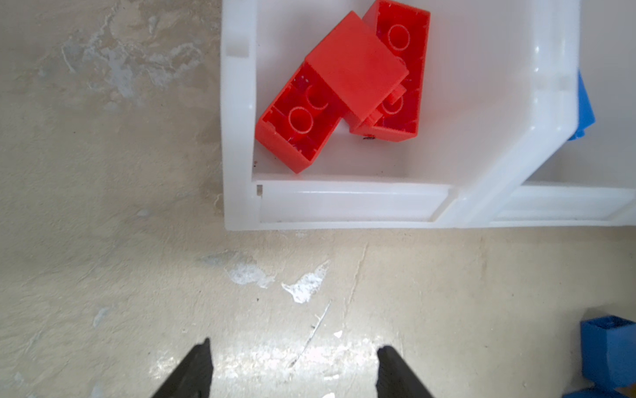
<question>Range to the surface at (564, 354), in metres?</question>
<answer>around 0.224 m</answer>
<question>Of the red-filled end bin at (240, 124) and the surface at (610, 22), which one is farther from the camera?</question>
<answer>the surface at (610, 22)</answer>
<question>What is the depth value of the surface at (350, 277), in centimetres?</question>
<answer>around 17.8 cm</answer>
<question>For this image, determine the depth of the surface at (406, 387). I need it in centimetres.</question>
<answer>around 7.5 cm</answer>
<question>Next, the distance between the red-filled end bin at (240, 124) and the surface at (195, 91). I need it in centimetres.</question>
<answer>around 8.1 cm</answer>
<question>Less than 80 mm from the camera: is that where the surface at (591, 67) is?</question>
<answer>no</answer>
